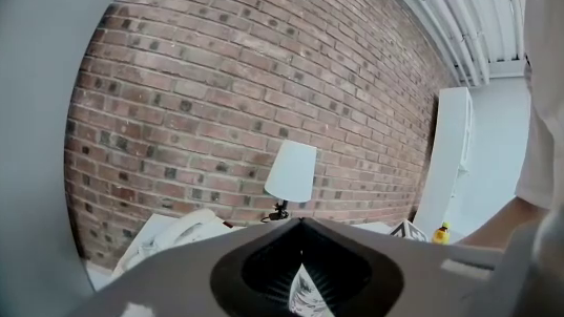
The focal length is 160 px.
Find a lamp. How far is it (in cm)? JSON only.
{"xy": [291, 175], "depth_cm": 46.3}
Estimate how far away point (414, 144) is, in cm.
112.0
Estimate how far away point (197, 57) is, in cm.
44.8
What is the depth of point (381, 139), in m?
0.908
